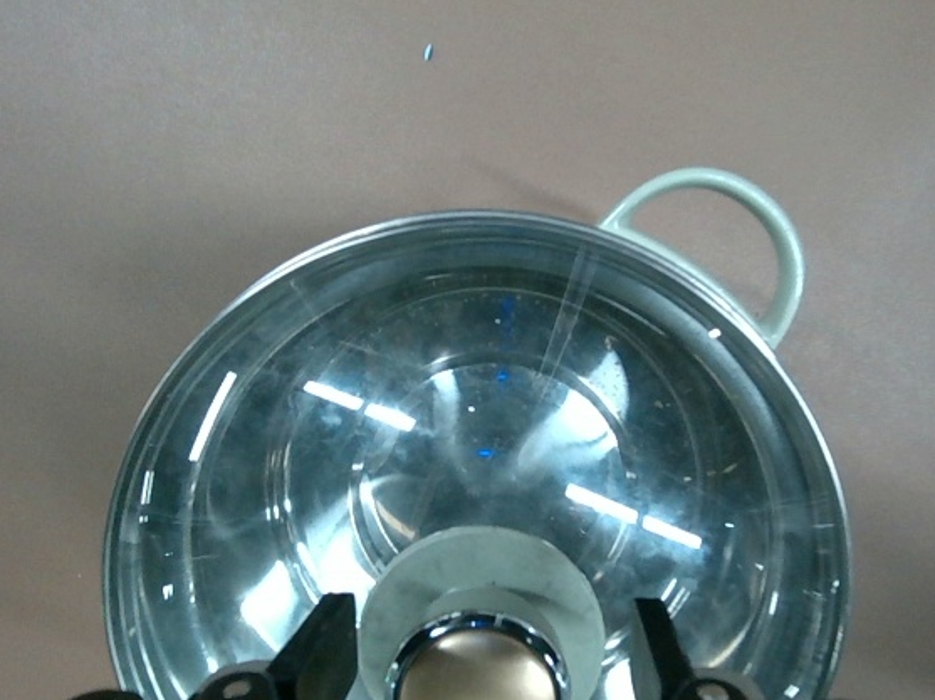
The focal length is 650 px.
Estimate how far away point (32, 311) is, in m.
0.324
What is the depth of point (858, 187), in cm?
32.6
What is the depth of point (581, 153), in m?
0.319
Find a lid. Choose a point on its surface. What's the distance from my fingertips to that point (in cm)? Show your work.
Where the fingertips would meet: pixel (493, 646), depth ≈ 16.4 cm
Lid: pixel (501, 375), depth ≈ 31.1 cm
Forward = object depth − fingertip depth = 31.1 − 16.4 = 14.7 cm
Right of the fingertips ≈ -0.5 cm
Down from the fingertips ≈ -7.4 cm
Total distance = √(forward² + right² + down²) = √(14.7² + (-0.5)² + (-7.4)²) = 16.5 cm
